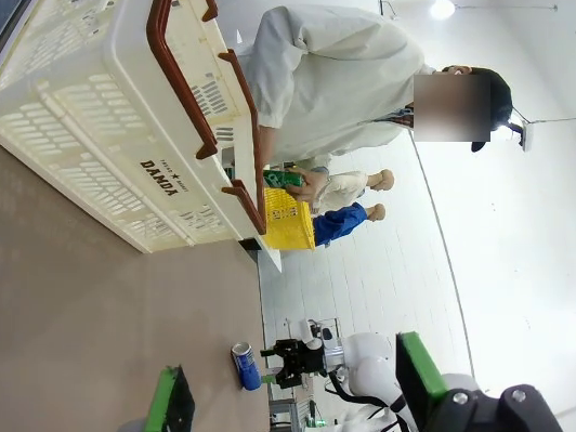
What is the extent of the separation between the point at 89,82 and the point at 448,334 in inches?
185.59

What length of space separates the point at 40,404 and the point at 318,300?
15.576 feet

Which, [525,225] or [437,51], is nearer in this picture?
[525,225]

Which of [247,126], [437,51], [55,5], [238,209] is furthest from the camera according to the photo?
[437,51]

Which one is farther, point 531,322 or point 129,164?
point 531,322

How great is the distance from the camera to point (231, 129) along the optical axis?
67.7 centimetres

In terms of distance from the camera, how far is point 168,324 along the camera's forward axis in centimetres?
64.1

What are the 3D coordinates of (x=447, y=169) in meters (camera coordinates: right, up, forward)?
(2.199, 0.654, 5.077)

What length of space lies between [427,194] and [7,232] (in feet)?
17.18

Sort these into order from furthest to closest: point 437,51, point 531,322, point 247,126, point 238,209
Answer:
point 437,51
point 531,322
point 247,126
point 238,209

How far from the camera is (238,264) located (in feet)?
3.85

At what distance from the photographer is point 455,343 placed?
415.3 cm

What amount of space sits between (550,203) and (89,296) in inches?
210.81

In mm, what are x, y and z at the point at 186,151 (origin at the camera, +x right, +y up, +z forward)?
(-100, 65, 376)

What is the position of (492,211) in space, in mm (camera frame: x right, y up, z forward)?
(2640, 79, 4603)

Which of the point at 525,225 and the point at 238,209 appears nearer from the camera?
the point at 238,209

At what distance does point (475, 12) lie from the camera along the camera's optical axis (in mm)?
5858

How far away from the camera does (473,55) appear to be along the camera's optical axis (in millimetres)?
5505

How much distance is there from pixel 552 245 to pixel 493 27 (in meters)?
3.93

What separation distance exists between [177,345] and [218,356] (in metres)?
0.21

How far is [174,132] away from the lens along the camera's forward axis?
13.65 inches

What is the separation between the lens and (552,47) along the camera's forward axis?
14.854 ft

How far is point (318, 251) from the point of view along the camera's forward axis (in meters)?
5.20
